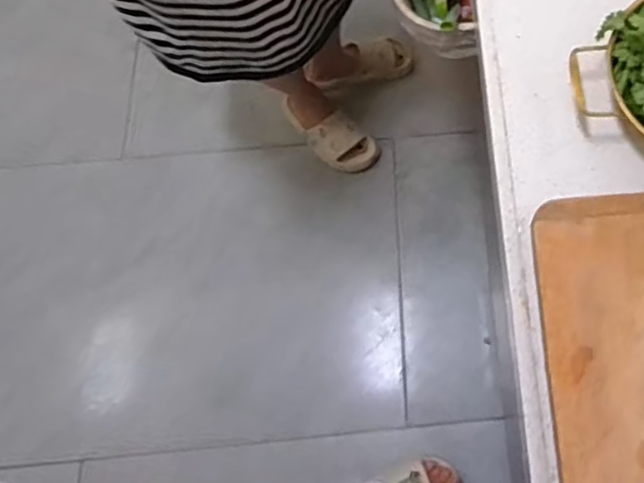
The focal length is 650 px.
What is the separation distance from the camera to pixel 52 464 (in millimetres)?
1430

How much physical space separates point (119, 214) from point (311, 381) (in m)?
0.544

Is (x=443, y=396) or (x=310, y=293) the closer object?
(x=443, y=396)

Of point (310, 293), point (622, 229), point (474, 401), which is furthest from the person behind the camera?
point (310, 293)

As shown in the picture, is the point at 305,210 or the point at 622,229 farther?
the point at 305,210

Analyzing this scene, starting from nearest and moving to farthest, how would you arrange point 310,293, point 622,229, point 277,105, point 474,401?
point 622,229, point 474,401, point 310,293, point 277,105

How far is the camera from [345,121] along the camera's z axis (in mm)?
1395

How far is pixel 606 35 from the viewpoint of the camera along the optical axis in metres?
0.539

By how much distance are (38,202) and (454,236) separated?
0.881 metres

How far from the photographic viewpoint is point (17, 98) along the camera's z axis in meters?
1.691

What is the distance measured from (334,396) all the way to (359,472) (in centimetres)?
16.2

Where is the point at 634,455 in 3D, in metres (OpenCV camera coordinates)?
(0.235, 0.161, 0.484)

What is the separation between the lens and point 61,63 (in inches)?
66.19

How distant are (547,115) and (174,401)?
3.461 ft

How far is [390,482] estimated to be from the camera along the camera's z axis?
1215 millimetres

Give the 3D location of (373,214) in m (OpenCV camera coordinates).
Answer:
(0.115, -0.061, 1.407)

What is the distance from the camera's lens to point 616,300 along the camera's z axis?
51.1 cm

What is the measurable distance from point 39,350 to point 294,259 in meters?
0.514

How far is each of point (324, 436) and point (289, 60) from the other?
687mm

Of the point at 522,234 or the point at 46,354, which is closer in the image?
the point at 522,234

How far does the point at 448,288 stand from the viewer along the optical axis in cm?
132.6

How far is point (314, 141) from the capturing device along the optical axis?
1.409 meters

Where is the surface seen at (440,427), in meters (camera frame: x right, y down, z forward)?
(0.232, 0.343, 1.281)
